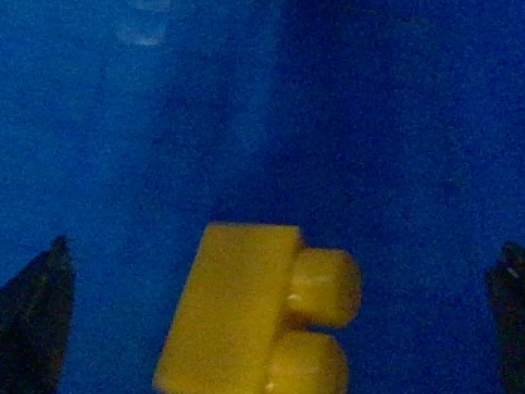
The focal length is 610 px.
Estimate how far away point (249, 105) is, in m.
0.298
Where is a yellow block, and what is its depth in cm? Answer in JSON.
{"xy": [255, 327], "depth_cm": 18.8}
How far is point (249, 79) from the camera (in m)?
0.307
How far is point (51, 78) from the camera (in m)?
0.303
